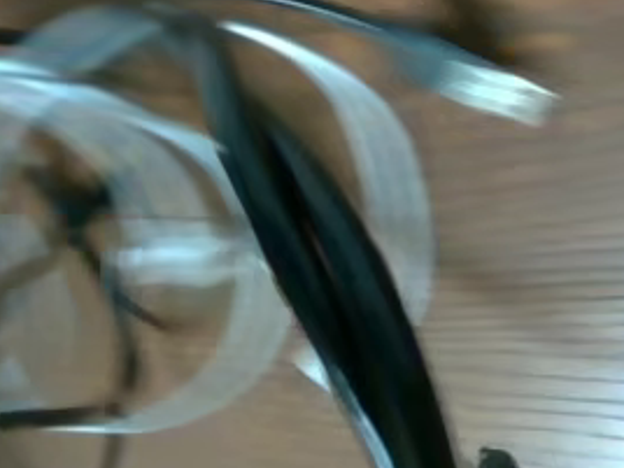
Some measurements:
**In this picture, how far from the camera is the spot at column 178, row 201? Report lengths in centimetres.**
approx. 28.2 centimetres

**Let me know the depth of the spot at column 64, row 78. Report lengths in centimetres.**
approx. 31.4 centimetres

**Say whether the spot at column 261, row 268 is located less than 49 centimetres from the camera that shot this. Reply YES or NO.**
YES

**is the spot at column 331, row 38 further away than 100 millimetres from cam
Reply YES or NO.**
YES

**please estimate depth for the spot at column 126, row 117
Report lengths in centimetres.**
approx. 29.2 centimetres

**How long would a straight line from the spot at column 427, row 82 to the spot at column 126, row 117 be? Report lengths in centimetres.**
approx. 13.4 centimetres

